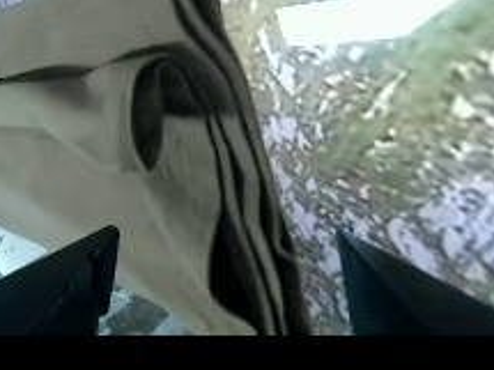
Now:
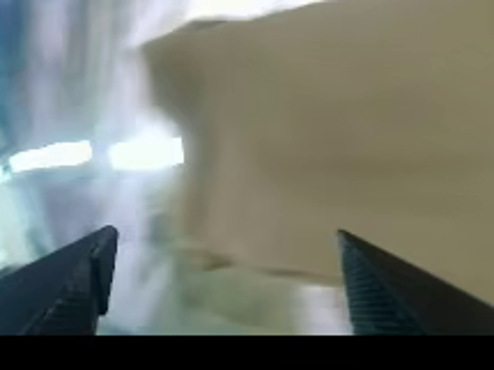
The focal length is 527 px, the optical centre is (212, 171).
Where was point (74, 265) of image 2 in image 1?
on the gripper
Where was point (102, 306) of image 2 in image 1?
on the gripper
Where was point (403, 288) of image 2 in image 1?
on the gripper
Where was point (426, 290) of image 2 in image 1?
on the gripper
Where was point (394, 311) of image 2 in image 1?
on the gripper
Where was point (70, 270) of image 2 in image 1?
on the gripper
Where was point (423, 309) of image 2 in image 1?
on the gripper
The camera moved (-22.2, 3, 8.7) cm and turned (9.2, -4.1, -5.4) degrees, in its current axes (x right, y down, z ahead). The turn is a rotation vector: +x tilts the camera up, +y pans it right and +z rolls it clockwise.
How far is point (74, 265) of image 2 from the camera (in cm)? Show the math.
In image 1: it moves with the camera, so can't triangulate
Depth ≈ 13.3 cm
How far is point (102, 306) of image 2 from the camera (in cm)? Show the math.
In image 1: it moves with the camera, so can't triangulate
Depth ≈ 15.6 cm
